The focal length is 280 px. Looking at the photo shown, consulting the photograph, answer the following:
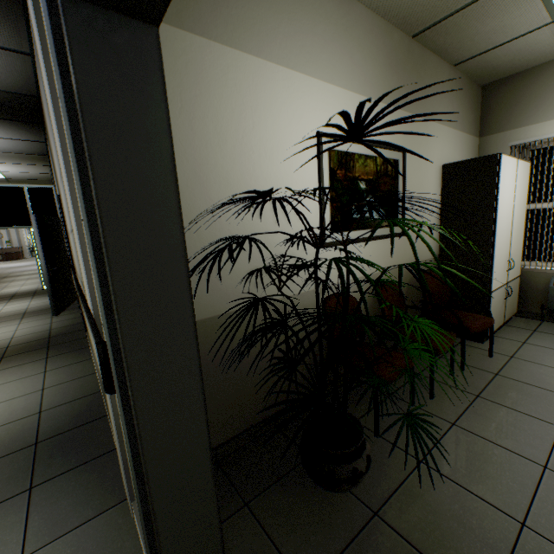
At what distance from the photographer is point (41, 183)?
28.0 ft

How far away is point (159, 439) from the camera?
2.71ft

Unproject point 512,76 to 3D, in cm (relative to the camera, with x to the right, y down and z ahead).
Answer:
(313, -267, 369)

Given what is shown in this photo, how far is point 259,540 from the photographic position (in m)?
1.39

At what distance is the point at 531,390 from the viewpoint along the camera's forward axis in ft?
7.82

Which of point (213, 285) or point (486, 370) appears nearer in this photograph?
point (213, 285)

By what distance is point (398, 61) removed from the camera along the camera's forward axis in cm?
269

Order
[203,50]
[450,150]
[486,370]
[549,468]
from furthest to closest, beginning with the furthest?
[450,150], [486,370], [549,468], [203,50]

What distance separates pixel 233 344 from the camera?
1881 mm

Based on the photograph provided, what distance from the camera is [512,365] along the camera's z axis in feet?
9.14

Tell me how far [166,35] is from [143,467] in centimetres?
194

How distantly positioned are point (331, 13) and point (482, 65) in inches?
98.9

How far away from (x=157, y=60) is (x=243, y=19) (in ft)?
4.59

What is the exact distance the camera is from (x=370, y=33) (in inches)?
94.2

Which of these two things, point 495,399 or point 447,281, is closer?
point 447,281

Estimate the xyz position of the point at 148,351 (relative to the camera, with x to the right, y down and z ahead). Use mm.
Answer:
(-362, 211, 781)

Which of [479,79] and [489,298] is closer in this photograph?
[489,298]

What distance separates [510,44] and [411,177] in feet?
5.75

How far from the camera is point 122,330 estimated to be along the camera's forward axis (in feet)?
2.41

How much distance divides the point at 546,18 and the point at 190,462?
450 centimetres

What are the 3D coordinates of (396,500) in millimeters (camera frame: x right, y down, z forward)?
(666, 1242, 1538)

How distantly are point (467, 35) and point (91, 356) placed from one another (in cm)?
568

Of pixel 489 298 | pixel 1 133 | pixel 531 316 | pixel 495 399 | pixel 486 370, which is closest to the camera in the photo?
pixel 495 399
